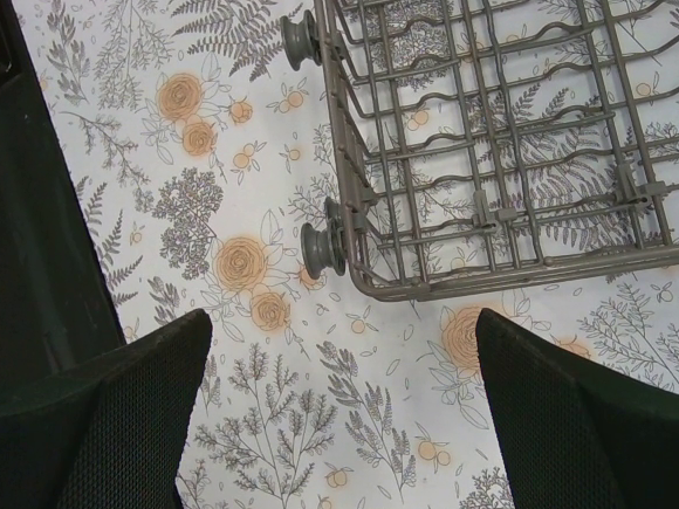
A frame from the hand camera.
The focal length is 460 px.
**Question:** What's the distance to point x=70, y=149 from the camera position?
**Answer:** 38.6 cm.

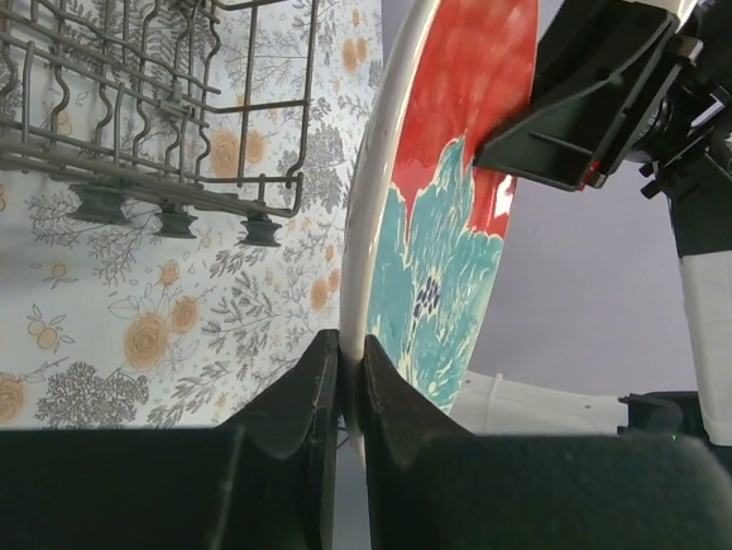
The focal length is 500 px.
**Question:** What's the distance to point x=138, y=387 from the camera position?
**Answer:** 36.1 cm.

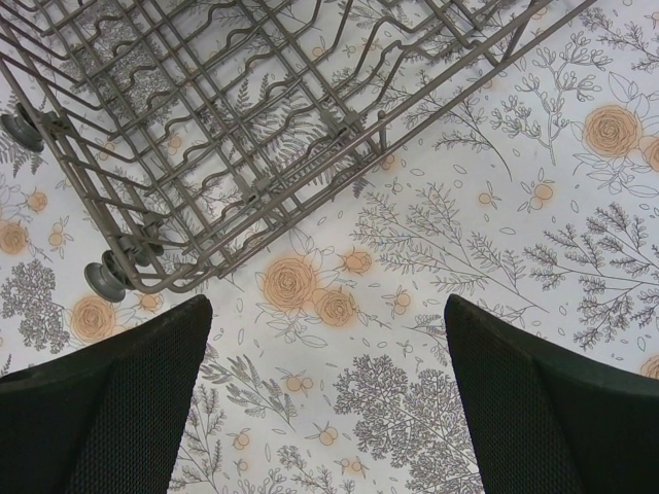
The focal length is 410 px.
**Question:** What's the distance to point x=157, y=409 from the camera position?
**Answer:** 10.3 cm.

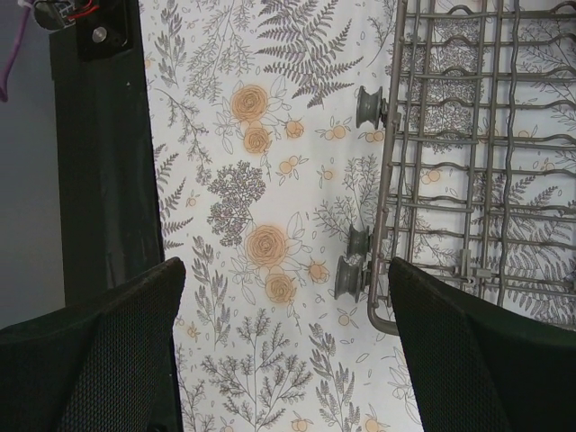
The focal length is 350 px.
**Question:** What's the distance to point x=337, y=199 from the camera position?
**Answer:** 32.7 cm.

